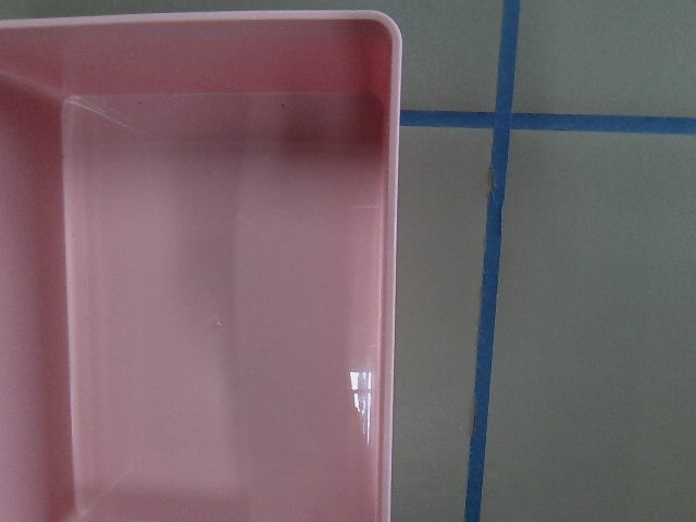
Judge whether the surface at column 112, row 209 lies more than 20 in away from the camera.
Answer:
No
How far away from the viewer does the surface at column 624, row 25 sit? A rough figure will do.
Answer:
Roughly 12 in
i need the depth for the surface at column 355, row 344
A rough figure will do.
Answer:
Roughly 13 in
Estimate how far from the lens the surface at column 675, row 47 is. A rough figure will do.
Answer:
Roughly 12 in
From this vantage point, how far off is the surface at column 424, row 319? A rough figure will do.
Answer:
Roughly 13 in
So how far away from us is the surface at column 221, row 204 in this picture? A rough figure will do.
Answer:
Roughly 13 in
